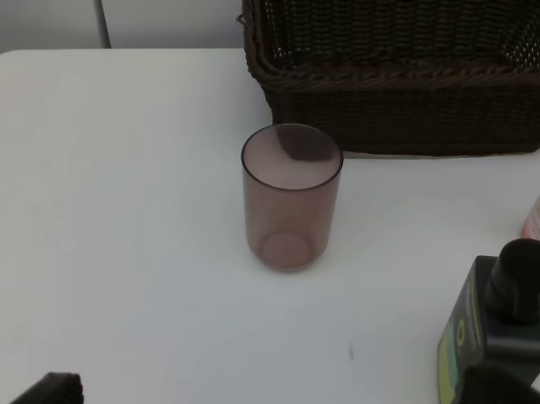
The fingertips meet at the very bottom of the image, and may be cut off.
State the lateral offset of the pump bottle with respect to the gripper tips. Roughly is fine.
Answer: 12 centimetres to the right, approximately.
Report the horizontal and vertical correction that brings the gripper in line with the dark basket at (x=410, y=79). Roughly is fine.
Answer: Approximately 12 centimetres to the right and 1 centimetre up.
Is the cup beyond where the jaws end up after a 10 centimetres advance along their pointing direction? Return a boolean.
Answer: true
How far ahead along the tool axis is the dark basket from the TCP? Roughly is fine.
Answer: Still 37 centimetres.
